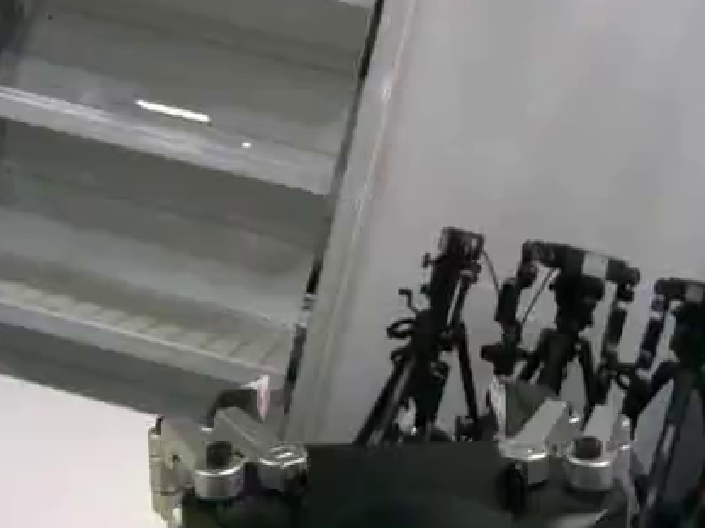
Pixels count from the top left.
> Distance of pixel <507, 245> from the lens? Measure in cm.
152.3 centimeters
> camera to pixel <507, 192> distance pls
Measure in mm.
1518 millimeters
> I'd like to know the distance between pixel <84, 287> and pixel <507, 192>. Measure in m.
1.075 meters
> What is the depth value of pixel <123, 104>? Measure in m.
1.395 meters
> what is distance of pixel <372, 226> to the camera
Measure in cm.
151.8 centimeters
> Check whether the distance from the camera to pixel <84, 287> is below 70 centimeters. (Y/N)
N
